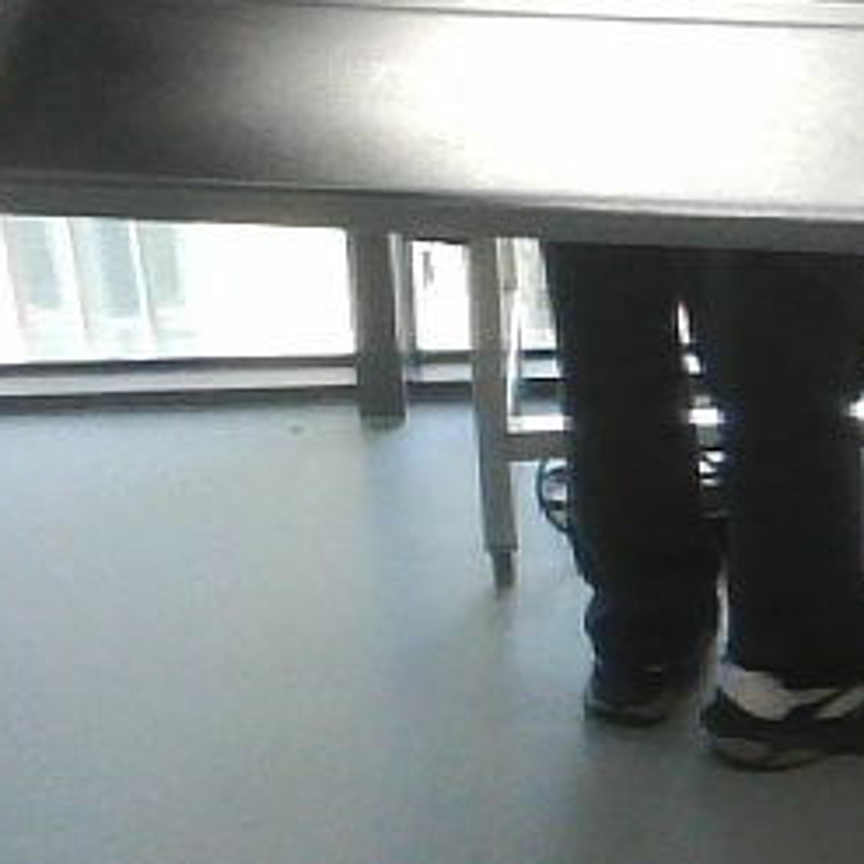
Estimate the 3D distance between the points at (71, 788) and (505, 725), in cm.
43.4
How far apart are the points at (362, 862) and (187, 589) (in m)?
0.610
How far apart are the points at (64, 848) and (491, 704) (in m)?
0.454
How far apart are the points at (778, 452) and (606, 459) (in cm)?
21.7
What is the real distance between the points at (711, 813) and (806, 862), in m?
0.120
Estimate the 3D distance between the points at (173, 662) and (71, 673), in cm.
14.9
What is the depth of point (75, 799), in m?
1.674
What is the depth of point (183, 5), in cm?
25.2
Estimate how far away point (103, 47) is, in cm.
24.3
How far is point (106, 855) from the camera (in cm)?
159.4
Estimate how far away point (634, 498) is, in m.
1.756
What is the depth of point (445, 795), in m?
1.667
